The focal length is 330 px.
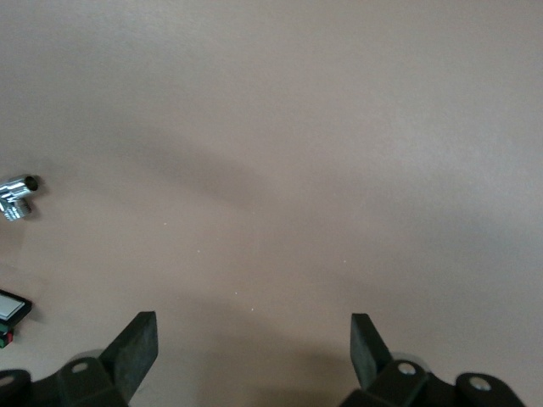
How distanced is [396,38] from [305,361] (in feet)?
1.096

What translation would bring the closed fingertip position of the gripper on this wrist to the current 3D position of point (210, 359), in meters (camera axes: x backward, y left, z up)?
(-0.206, 0.061, -0.110)

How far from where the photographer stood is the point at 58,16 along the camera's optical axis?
27.0cm

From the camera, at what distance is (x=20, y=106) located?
292mm

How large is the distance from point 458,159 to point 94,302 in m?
0.393

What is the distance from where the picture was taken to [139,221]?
1.056 feet

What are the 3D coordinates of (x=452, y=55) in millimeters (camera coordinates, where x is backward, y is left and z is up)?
(-268, -147, 125)

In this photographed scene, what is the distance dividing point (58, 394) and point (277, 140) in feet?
0.781

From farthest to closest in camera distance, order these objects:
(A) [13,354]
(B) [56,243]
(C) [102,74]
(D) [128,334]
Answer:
(A) [13,354]
(B) [56,243]
(C) [102,74]
(D) [128,334]

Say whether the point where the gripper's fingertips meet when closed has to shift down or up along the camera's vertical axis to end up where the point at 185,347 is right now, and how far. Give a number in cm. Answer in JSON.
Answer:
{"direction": "down", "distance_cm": 9.5}

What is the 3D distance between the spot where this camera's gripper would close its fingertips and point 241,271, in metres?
0.173

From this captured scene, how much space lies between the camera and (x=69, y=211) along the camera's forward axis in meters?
0.321

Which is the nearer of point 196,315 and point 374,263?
point 374,263

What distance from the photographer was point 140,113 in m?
0.291

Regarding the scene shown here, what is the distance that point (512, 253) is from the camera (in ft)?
1.052

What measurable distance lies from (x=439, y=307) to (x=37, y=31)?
1.487 ft

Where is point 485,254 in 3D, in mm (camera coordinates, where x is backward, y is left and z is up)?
(-322, -209, -47)

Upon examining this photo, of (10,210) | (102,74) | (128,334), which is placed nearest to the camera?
(128,334)

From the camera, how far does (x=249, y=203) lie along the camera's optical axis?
31.3 cm

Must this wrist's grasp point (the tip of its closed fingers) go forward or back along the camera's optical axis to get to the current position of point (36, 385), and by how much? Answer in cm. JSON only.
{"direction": "back", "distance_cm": 6.2}

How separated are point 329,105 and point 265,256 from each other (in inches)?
6.11

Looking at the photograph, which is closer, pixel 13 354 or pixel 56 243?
pixel 56 243

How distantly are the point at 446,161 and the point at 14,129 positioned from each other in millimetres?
394

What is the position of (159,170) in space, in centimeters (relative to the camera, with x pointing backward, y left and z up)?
(-30.6, 10.6, 3.5)

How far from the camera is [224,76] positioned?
0.279 meters

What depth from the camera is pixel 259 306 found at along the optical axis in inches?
13.67

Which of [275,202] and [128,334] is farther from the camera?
[275,202]
